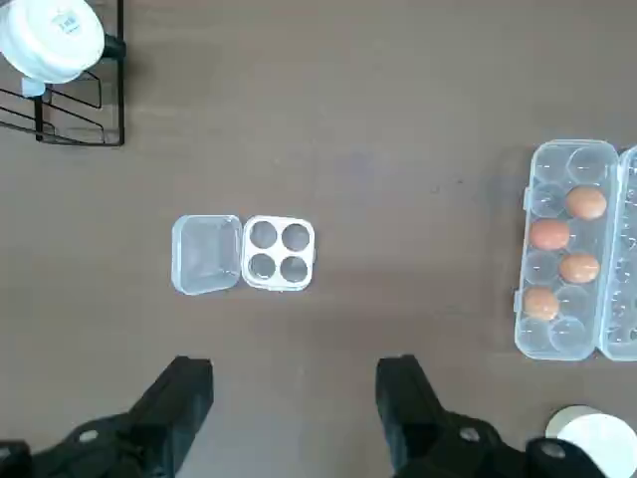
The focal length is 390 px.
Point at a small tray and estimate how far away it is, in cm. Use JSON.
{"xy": [280, 254], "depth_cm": 55.1}
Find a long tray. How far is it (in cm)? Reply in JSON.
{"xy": [559, 250], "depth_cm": 53.3}
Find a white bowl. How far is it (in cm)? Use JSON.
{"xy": [597, 438], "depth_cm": 53.8}
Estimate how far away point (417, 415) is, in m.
0.099
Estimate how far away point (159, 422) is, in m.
0.097
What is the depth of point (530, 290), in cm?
53.3
